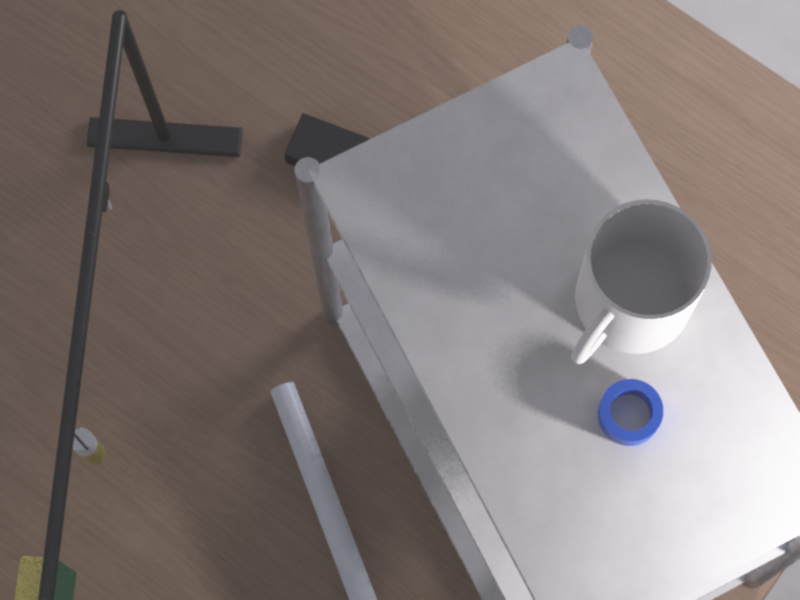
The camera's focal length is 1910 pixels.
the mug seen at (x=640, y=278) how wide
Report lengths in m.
0.1 meters.
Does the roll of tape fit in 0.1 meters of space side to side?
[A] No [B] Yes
[B]
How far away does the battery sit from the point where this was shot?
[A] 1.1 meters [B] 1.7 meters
[B]
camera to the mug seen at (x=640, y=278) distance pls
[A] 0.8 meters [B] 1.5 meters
[B]
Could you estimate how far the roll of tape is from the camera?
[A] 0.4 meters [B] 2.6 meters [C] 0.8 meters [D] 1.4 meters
[D]
